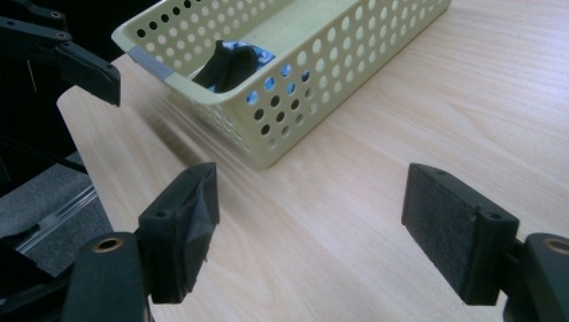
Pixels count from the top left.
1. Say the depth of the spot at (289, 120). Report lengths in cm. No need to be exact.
approximately 22cm
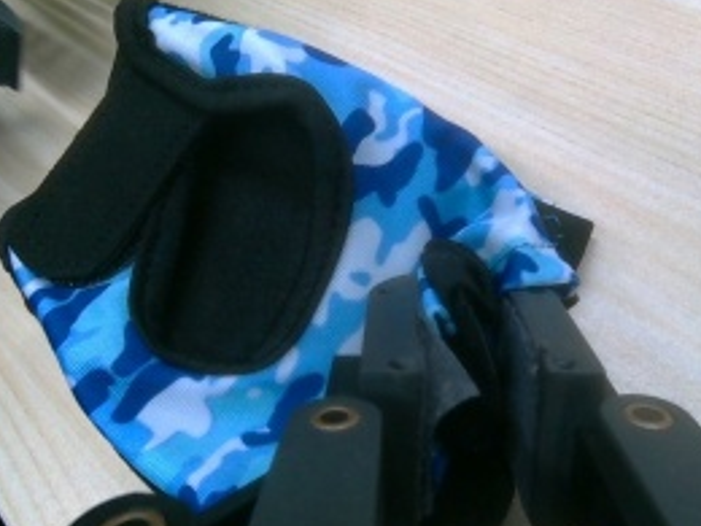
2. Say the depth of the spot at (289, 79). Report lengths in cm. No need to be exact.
approximately 9cm
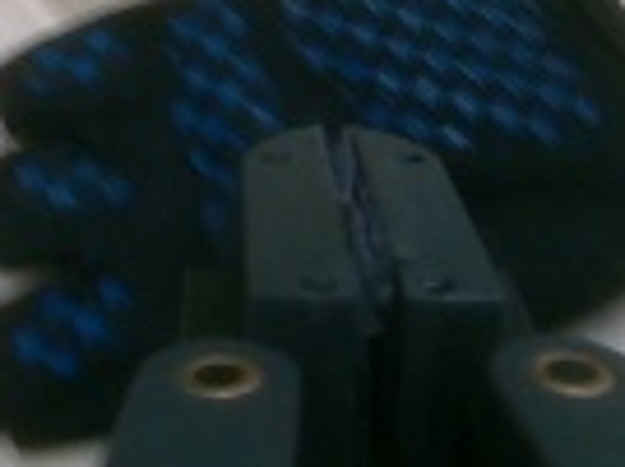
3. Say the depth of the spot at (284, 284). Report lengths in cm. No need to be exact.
approximately 8cm
